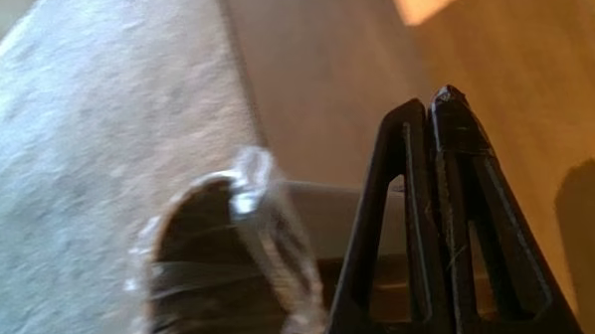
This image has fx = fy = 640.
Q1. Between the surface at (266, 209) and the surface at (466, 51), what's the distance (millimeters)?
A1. 212 mm

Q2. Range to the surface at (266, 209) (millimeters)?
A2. 433 mm

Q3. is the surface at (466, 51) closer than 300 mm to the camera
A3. yes

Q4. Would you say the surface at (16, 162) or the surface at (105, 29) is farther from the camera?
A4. the surface at (16, 162)

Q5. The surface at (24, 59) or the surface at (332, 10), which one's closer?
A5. the surface at (332, 10)

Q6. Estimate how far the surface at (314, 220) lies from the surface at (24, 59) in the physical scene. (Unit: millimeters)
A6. 1167 mm

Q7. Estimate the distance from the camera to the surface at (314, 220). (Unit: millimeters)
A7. 482 mm

